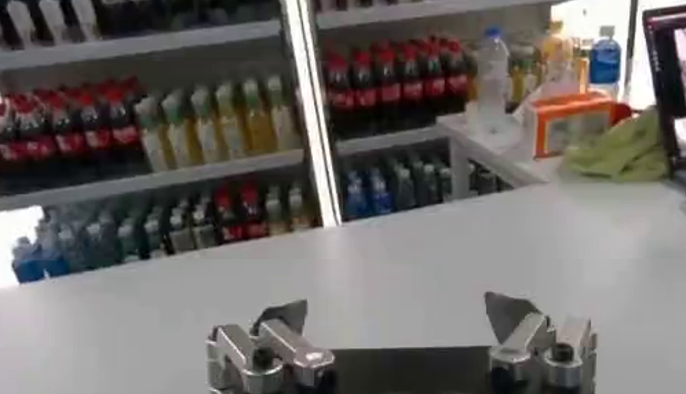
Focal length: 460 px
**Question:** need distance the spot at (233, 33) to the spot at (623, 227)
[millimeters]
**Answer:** roughly 1079 millimeters

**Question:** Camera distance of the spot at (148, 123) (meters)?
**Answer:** 1.317 meters.

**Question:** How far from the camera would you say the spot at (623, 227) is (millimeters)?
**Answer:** Roughly 521 millimeters from the viewpoint.

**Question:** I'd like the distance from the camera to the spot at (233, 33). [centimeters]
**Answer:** I'd say 126.0 centimeters.

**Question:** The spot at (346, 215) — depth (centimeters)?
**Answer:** I'd estimate 140.6 centimeters.

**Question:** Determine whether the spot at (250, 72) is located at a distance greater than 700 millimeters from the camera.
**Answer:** yes

